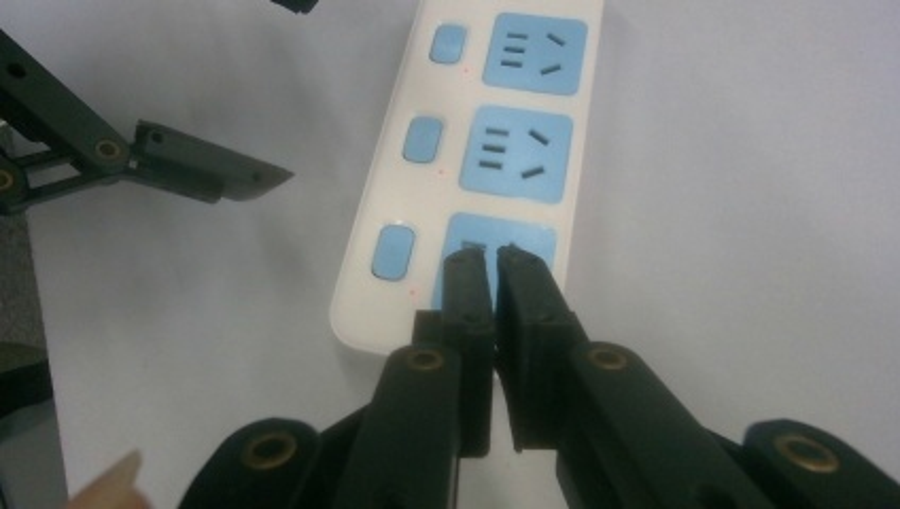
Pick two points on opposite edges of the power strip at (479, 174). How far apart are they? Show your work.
Physical span ≈ 6.9 cm
Opposite edges: (374, 159), (576, 189)
Span in the image = √((576 - 374)² + (189 - 159)²) = 204 px
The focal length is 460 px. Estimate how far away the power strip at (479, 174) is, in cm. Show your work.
Depth = focal length · physical span / span in the image = 460 · 6.9 / 204 = 15.6 cm
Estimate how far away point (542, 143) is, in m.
0.155
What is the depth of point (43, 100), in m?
0.107
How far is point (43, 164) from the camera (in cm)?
11.3
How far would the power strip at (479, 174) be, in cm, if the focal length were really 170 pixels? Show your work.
Depth = focal length · physical span / span in the image = 170 · 6.9 / 204 = 5.8 cm
